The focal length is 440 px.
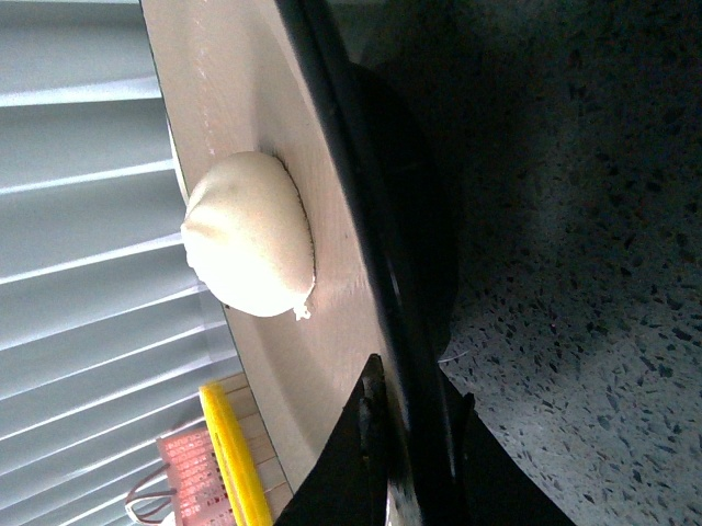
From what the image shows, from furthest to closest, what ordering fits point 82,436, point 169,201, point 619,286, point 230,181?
point 82,436 > point 169,201 > point 230,181 > point 619,286

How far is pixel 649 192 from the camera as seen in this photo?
0.07 m

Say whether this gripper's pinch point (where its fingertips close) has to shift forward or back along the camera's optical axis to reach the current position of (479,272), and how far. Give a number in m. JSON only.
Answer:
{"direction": "forward", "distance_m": 0.021}

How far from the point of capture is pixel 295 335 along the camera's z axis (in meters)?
0.20

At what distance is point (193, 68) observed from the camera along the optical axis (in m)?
0.19

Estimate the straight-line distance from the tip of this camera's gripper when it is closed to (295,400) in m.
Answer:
0.12

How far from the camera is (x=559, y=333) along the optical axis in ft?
0.33

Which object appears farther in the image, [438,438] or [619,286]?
[619,286]

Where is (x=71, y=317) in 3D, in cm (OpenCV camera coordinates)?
(-48.5, 8.5, 75.1)

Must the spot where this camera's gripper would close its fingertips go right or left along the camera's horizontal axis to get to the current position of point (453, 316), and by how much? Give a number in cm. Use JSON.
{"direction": "right", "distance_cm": 2.4}

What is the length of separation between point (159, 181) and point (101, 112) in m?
0.15

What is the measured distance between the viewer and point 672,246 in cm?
7.4

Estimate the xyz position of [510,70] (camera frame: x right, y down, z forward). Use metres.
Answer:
(0.034, -0.043, 0.094)

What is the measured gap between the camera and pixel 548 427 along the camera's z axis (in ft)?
0.37

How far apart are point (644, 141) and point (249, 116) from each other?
13.6cm

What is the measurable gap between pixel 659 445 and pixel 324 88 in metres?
0.09

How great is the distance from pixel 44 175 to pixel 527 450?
0.66m

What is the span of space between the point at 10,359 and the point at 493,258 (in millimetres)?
939

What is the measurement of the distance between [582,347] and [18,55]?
0.62 m

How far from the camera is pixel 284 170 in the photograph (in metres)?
0.15

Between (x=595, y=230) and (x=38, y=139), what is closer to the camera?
(x=595, y=230)

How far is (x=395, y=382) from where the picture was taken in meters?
0.06

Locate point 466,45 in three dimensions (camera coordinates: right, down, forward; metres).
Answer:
(0.027, -0.053, 0.103)

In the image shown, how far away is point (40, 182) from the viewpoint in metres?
0.57

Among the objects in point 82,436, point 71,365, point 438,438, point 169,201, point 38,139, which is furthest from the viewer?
point 82,436

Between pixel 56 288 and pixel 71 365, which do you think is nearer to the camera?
pixel 56 288

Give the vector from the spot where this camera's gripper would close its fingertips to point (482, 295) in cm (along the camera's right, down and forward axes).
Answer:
(2.9, -1.5, 2.2)
